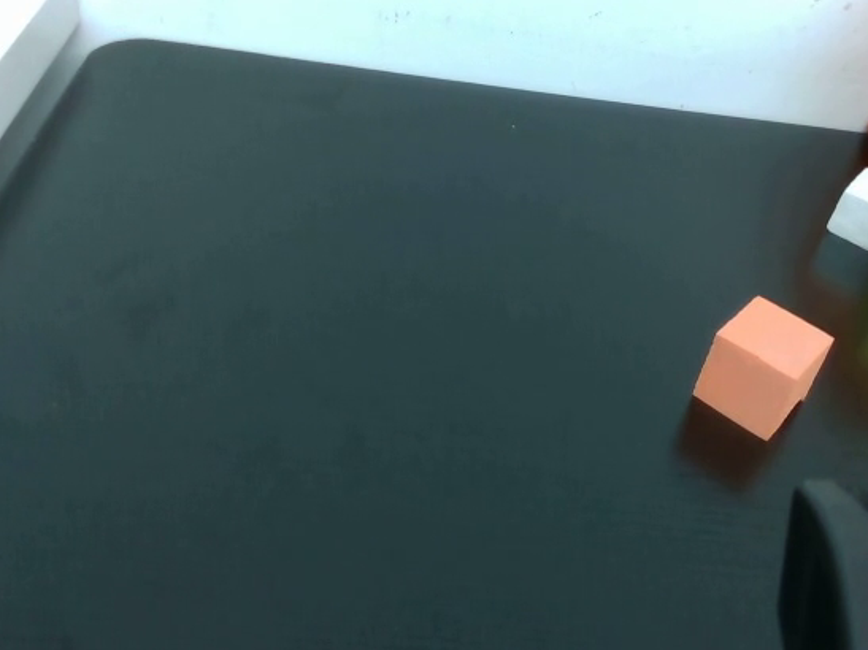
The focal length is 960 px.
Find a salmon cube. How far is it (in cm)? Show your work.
Pixel: (764, 367)
Endpoints: (729, 419), (790, 313)
Apparent size = √((790 - 729)² + (419 - 313)²) = 122 px
Physical size ≈ 5.2 cm
Depth = focal length · physical size / apparent size = 960 · 5.2 / 122 = 40.9 cm
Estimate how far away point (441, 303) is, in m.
0.442
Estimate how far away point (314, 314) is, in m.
0.422
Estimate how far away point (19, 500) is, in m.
0.326
